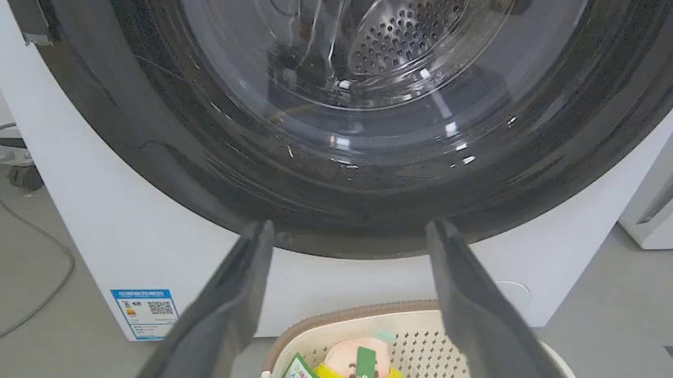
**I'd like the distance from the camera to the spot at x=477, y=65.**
~35.7 cm

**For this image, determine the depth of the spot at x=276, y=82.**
~35.2 cm

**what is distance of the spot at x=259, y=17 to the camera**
~32.7 cm

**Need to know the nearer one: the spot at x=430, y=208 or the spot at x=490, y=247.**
The spot at x=430, y=208

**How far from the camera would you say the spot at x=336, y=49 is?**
~35.2 cm

